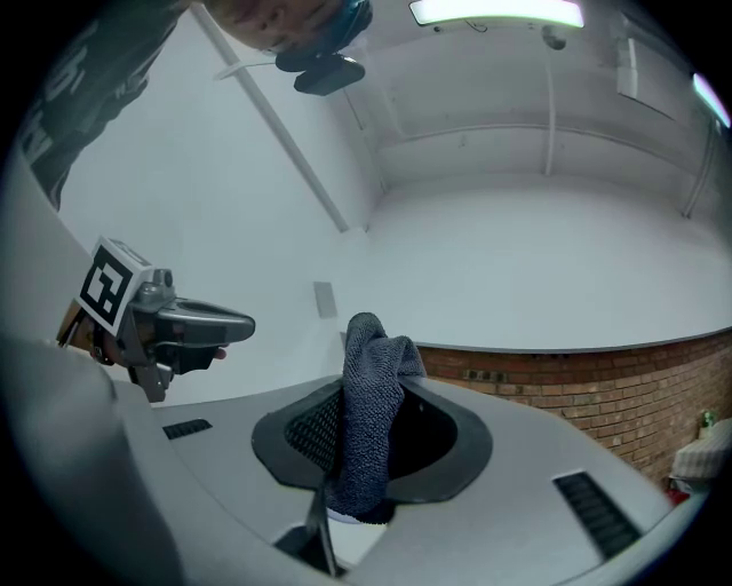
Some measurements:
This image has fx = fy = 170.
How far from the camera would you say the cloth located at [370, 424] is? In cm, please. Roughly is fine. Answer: The cloth located at [370, 424] is at a depth of 8 cm.
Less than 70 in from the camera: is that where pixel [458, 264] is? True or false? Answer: True
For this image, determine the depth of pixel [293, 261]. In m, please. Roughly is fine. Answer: The range from the camera to pixel [293, 261] is 0.94 m.
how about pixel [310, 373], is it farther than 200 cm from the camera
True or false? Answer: False
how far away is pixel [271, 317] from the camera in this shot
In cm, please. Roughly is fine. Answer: The camera is separated from pixel [271, 317] by 80 cm.
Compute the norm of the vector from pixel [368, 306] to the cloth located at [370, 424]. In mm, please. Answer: The straight-line distance between pixel [368, 306] and the cloth located at [370, 424] is 1048 mm.
